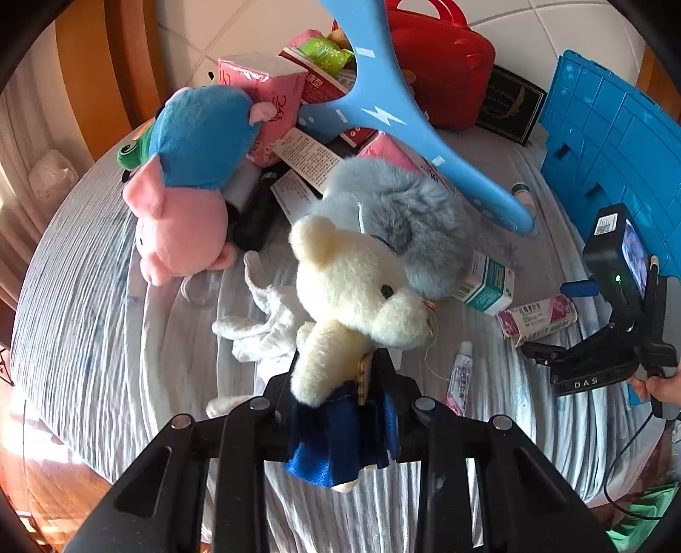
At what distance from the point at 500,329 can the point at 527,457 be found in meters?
0.181

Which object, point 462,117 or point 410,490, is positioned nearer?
point 410,490

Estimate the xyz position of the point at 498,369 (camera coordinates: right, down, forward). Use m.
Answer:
(0.133, 0.071, 0.184)

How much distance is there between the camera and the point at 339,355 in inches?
3.39

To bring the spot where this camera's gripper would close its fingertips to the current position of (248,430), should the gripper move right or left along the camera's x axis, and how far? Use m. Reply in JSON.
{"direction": "left", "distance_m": 0.026}

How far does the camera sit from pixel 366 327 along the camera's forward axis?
8.9 cm

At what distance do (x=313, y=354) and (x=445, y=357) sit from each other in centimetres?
13.8

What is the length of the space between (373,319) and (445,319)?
0.439 ft

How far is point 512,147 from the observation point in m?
0.398

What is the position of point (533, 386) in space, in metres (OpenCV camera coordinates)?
(0.175, 0.092, 0.177)

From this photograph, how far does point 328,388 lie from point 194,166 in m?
0.178

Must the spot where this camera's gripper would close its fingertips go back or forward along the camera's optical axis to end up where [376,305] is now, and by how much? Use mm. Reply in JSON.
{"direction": "back", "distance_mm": 42}

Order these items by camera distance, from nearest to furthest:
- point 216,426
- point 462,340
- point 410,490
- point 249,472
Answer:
point 249,472
point 216,426
point 410,490
point 462,340

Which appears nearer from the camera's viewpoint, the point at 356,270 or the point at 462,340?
the point at 356,270

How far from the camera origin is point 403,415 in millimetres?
73

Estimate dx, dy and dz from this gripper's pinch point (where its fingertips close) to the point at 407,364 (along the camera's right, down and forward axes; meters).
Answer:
(0.049, 0.023, 0.050)

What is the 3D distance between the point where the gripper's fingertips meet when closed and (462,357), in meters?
0.112

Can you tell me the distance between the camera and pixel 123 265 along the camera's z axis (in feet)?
0.723

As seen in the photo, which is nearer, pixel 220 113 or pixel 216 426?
pixel 216 426

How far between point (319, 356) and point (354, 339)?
15 millimetres

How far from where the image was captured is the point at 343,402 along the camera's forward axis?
0.278 feet

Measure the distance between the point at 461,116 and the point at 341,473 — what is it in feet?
1.773

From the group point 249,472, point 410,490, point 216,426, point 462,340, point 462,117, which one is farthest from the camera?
point 462,117

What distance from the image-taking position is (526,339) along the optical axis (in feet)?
0.631

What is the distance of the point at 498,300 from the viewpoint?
7.59 inches

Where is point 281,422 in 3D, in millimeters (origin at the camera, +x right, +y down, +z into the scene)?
(-18, 43, 72)

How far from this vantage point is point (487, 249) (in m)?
0.250
